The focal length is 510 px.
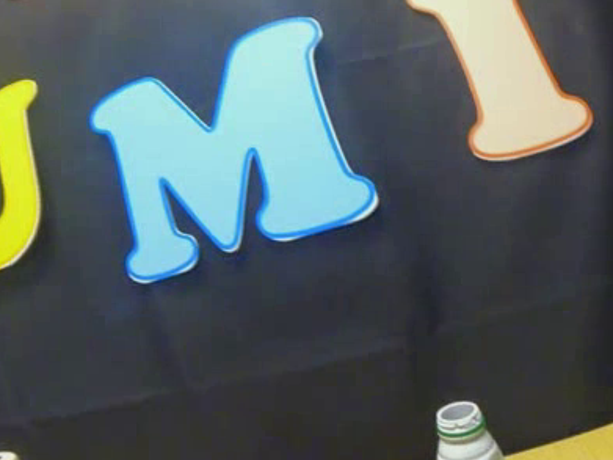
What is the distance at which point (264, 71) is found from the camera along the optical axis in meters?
0.656

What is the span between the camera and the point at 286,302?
64.7cm

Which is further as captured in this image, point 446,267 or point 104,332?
point 104,332

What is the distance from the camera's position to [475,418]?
0.346 metres

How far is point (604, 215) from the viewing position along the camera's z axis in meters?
0.564

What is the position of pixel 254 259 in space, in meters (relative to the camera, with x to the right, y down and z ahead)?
(-0.067, 0.043, 0.658)

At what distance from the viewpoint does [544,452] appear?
52.7 centimetres

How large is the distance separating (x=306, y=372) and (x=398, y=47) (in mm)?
495

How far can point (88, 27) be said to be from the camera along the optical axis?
0.720 meters

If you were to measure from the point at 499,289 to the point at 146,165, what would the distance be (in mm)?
505

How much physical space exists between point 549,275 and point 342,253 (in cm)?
26.0

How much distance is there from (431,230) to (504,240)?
0.090 meters

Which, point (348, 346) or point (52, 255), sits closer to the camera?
point (348, 346)

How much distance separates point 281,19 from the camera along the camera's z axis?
2.149ft

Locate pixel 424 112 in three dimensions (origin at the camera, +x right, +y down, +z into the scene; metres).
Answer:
(0.143, -0.169, 0.611)

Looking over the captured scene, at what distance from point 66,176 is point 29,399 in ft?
1.359

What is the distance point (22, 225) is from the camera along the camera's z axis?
2.391ft

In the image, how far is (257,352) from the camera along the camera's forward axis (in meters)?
0.653

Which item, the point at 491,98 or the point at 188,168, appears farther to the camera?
the point at 188,168

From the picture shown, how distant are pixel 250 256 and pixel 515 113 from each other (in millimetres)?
395

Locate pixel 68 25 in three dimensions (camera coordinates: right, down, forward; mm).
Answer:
(-401, -393, 728)
